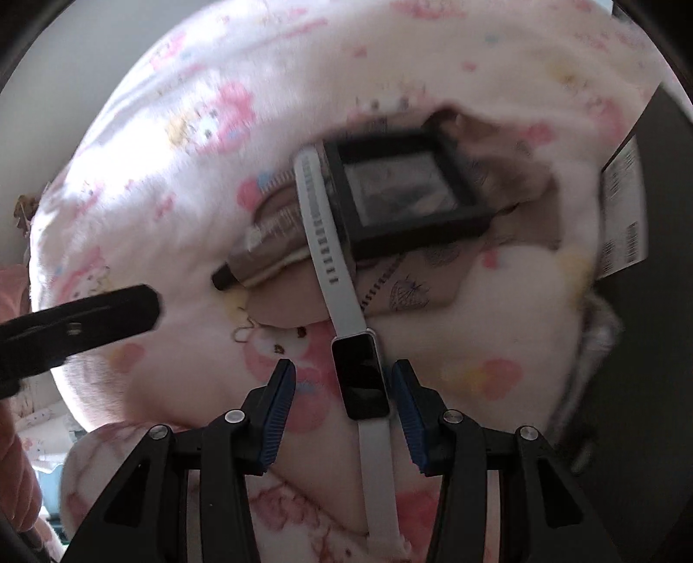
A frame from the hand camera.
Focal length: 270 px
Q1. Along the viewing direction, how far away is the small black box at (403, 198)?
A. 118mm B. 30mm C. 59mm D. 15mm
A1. A

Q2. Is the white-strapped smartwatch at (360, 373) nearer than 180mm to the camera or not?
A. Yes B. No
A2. A

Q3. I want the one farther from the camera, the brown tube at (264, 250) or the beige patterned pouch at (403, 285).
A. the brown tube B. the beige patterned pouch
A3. A

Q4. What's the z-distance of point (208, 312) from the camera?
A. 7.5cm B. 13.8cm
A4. B

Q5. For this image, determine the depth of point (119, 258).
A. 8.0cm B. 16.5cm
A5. B

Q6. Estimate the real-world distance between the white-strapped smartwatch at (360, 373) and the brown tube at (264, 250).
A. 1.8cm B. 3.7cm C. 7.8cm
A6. C

